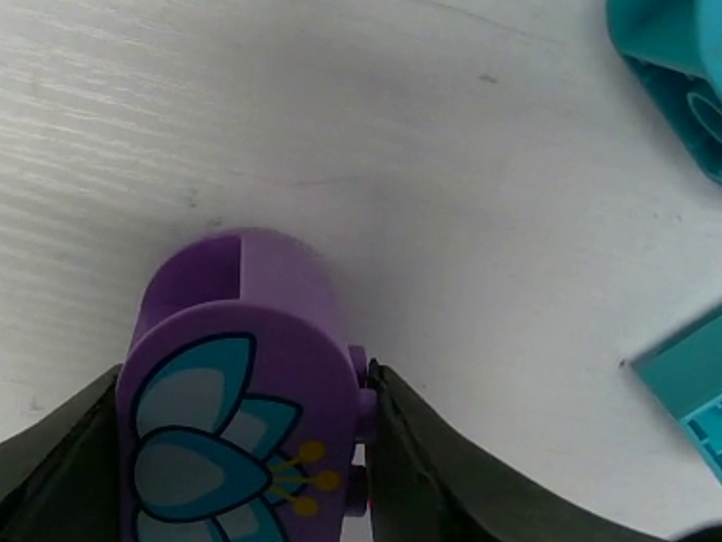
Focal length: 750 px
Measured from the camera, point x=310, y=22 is 13.3 cm away.
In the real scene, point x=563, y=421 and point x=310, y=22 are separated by 10.1 cm, point to point.
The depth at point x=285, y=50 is 13.4 cm.
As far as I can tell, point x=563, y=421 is 17.1 cm from the camera.
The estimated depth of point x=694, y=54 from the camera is 11.3 cm.
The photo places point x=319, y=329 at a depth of 11.4 cm.
